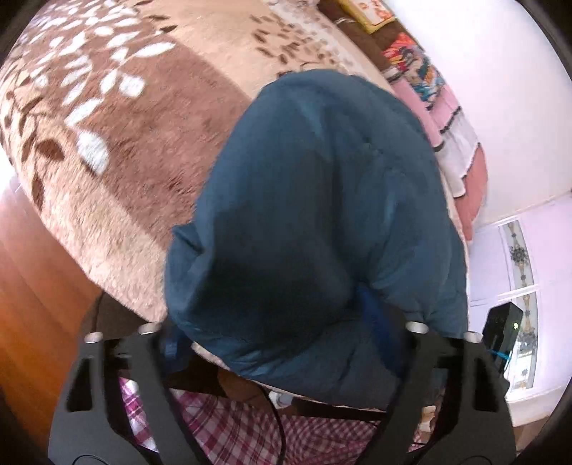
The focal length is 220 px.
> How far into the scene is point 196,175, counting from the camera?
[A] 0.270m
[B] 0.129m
B
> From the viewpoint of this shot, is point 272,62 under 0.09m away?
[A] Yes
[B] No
B
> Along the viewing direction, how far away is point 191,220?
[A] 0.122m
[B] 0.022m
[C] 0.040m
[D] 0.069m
A
